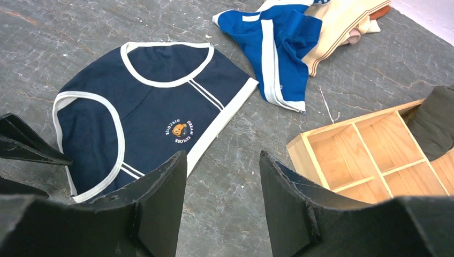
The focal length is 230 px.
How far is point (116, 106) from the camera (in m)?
0.331
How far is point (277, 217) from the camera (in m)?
0.097
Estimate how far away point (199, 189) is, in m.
0.305
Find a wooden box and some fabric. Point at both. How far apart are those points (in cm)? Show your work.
Wooden box: pixel (358, 155), depth: about 31.0 cm
Fabric: pixel (145, 106), depth: about 33.6 cm
Offset across the image: about 30.3 cm
Depth offset = 33.6 - 31.0 = 2.6 cm
Total distance = sqrt(offset across the image^2 + depth offset^2) = sqrt(30.3^2 + 2.6^2) = 30.4 cm
